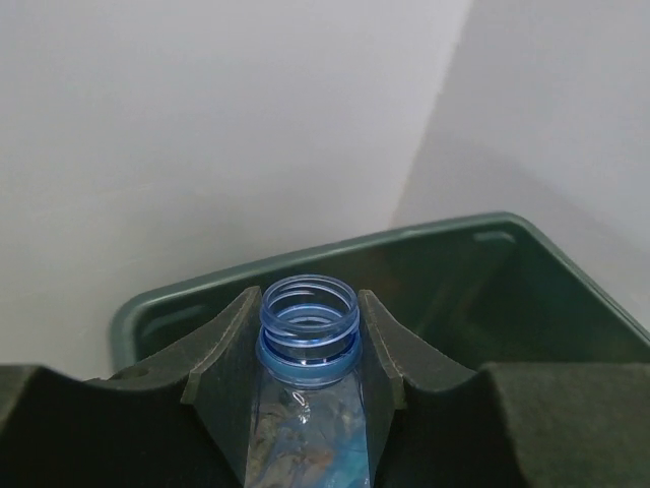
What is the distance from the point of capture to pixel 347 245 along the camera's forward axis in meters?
0.269

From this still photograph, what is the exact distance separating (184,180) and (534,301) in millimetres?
288

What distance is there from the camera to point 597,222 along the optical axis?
383mm

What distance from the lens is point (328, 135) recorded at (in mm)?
349

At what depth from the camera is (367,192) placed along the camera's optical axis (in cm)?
46.2

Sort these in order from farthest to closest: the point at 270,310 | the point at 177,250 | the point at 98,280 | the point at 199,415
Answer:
the point at 177,250 → the point at 98,280 → the point at 270,310 → the point at 199,415

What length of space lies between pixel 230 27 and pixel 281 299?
6.68 inches

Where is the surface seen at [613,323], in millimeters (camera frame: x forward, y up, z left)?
(274, -52, -199)

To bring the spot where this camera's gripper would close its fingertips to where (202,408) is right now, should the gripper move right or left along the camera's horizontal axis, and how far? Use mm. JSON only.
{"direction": "left", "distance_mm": 18}

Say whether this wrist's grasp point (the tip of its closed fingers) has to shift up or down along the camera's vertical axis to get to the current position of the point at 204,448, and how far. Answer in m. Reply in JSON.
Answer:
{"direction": "down", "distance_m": 0.020}

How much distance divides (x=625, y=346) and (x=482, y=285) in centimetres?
11.7

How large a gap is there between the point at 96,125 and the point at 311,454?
194 millimetres

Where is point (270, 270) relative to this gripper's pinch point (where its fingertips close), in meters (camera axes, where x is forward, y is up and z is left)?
(0.095, 0.005, 0.029)

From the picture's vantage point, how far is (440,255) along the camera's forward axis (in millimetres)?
323

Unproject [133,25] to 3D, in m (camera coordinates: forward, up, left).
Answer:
(0.193, 0.109, 0.095)

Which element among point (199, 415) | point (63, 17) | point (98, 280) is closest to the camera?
point (199, 415)

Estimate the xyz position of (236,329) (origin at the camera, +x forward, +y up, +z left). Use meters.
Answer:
(0.104, -0.021, 0.024)

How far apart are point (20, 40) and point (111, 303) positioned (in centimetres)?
18.4

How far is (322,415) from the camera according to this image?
0.446 feet

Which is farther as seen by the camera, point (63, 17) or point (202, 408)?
point (63, 17)

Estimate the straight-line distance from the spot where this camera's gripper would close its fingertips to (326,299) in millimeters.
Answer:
9

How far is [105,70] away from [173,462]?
0.200m

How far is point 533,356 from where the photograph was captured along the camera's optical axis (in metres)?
0.333

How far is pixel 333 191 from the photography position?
0.410 m

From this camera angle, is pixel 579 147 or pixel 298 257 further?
pixel 579 147

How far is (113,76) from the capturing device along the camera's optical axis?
201 mm

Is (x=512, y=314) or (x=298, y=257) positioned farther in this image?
(x=512, y=314)
